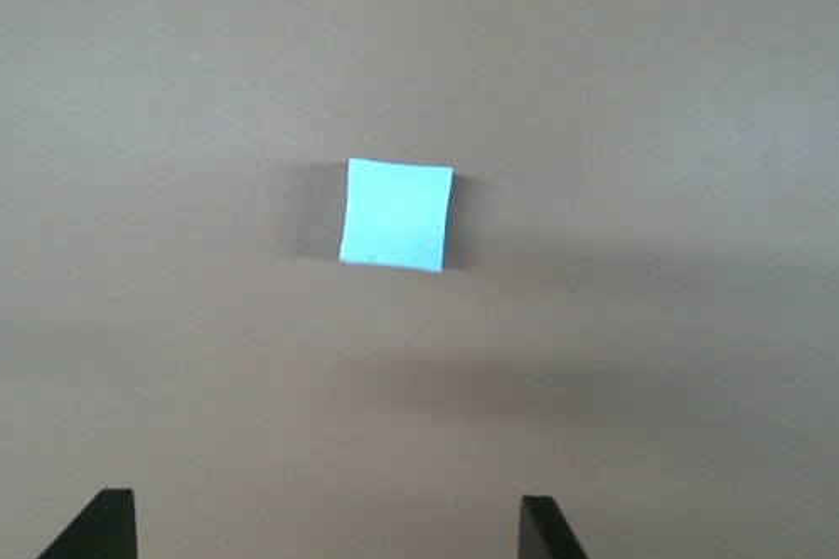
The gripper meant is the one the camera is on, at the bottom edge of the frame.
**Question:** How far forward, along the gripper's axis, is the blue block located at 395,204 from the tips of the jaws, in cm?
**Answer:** About 21.6cm

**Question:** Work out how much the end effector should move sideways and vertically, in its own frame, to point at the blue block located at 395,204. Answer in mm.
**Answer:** Right 25mm; up 90mm

